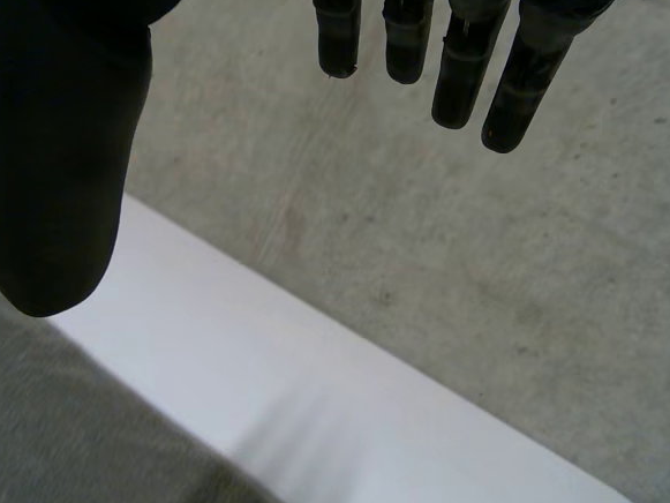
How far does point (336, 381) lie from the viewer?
555mm

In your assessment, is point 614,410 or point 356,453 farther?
point 614,410

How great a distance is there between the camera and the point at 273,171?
0.71 m

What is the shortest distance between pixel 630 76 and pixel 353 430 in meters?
0.53

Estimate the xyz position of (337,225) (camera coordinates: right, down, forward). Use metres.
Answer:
(0.003, -0.040, 0.697)

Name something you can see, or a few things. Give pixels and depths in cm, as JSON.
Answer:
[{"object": "towel", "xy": [57, 442], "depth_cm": 31.2}]

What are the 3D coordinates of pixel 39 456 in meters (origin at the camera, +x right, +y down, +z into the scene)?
(-0.199, 0.138, 0.299)

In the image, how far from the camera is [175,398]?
400 millimetres

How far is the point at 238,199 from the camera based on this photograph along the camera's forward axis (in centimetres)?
73.9

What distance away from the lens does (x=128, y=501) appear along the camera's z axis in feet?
0.98

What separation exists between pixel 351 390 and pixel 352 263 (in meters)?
0.21

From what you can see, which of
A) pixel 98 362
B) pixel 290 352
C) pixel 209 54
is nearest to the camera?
pixel 98 362

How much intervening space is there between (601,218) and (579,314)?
0.13m

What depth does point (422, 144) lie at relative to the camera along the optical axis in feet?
2.11

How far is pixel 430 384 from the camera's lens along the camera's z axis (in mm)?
666

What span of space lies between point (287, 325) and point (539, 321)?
1.130 feet

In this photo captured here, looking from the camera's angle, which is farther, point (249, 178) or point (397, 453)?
point (249, 178)

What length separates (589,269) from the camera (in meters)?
0.60
